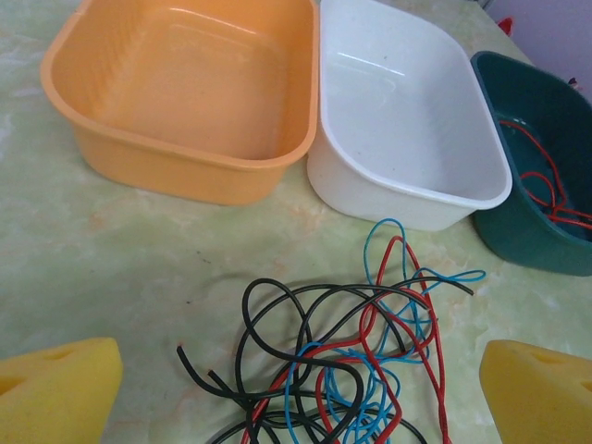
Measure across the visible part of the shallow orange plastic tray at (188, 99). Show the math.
Real size ≈ 15.8 cm
Edge pixels: (52, 102), (316, 102)
Size in the image = 316 - 52 = 264 px
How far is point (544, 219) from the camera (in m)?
0.270
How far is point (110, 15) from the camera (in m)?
0.266
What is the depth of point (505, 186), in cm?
27.6
